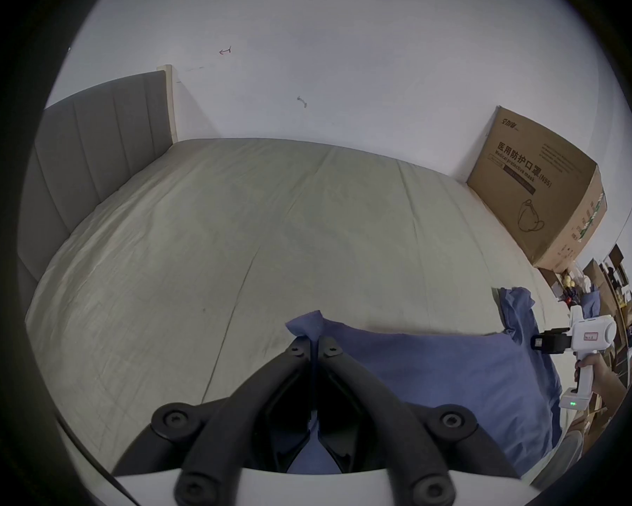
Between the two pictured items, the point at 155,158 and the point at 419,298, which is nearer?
the point at 419,298

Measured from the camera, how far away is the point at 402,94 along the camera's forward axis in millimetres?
595

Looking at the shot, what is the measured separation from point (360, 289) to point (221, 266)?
21.1 centimetres

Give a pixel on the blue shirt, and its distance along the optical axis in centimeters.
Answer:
(432, 375), 19.5 centimeters

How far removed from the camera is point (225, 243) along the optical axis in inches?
12.10

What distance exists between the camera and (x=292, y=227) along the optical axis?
35.7 centimetres

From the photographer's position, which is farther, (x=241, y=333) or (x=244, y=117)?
(x=244, y=117)

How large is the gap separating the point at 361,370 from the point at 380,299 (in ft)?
0.72

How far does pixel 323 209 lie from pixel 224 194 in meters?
0.22

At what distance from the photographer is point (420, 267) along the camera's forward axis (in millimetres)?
336

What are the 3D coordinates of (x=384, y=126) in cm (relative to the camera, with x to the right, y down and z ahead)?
(29.2, -54.1, 70.9)

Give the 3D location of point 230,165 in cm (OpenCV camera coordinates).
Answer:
(-24.9, -25.4, 51.0)

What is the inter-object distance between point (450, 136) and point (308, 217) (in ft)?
2.88

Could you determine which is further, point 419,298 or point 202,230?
point 202,230

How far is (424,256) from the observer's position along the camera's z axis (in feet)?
1.18

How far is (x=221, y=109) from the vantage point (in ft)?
2.09

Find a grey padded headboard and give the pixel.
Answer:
(97, 156)

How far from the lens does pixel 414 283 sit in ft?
1.01

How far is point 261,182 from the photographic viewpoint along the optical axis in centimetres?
45.5
